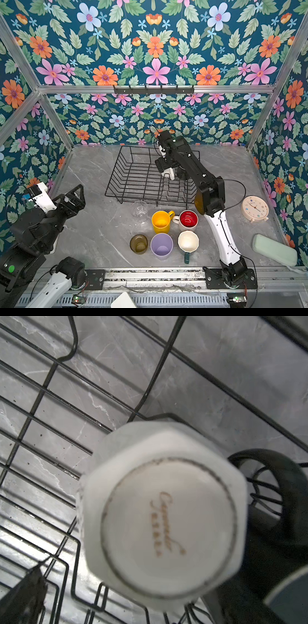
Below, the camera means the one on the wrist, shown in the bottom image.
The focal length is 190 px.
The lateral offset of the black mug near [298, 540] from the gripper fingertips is 0.084 metres right.
